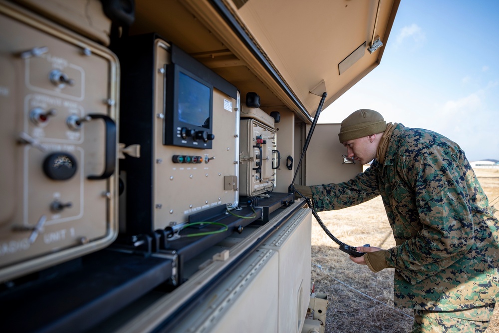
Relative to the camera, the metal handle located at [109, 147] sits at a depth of 58.5 centimetres.
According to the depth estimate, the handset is 143.2 centimetres from the camera.
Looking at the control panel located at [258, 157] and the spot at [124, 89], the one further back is the control panel located at [258, 157].
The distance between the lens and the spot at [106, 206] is 62.1 centimetres.
